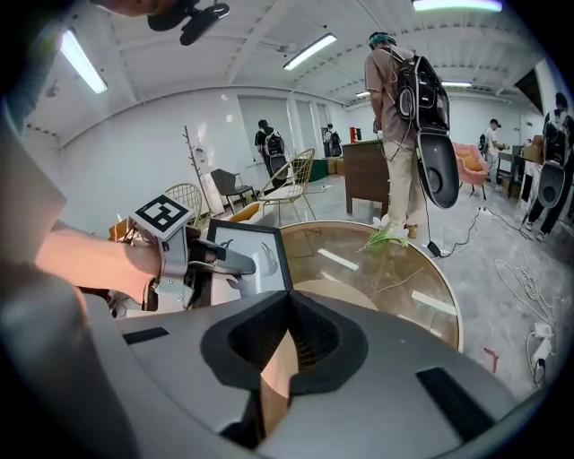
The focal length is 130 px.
depth at pixel (325, 207) - 1.8 m
depth at the green sprig @ (389, 238) - 0.3 m
Euclidean the green sprig @ (389, 238)–pixel (325, 207) - 1.5 m
pixel (375, 194) or pixel (334, 102) nearer camera - pixel (375, 194)
